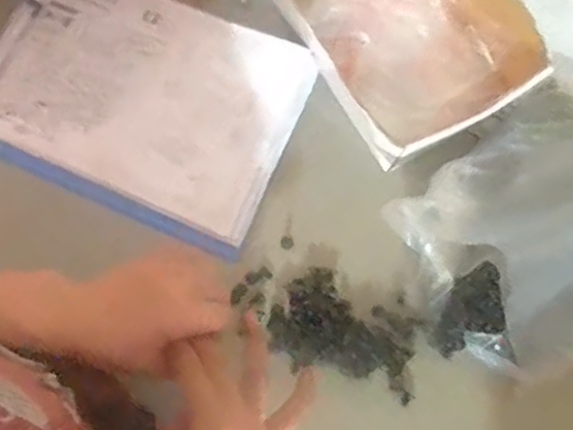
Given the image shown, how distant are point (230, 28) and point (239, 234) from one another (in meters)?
0.211

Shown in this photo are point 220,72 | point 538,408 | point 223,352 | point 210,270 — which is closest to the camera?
point 223,352

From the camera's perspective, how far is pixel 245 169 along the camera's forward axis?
569mm

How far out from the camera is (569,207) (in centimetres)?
57.4

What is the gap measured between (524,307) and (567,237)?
0.236 feet

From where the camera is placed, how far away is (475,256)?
1.714 ft

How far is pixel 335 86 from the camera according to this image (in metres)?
0.595

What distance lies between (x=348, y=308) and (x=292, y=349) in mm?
65

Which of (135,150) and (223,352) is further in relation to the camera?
(135,150)

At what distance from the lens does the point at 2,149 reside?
1.762ft

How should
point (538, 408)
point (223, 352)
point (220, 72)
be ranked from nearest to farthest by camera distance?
1. point (223, 352)
2. point (220, 72)
3. point (538, 408)

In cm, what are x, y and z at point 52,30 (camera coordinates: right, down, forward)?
(-23.7, -18.7, 57.1)

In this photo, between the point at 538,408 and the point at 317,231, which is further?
the point at 538,408

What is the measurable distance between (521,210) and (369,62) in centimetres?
19.7

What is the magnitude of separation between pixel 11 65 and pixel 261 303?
13.27 inches

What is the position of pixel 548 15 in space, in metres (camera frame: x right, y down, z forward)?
(0.262, -0.203, 0.687)

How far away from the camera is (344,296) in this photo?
0.556 m

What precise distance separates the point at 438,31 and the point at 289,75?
0.158 metres

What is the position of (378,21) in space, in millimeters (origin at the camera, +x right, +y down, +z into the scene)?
(85, -191, 625)

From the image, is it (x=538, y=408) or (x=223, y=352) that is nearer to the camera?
(x=223, y=352)

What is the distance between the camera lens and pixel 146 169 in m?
0.557

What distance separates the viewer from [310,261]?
559 mm

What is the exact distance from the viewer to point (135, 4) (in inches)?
23.42
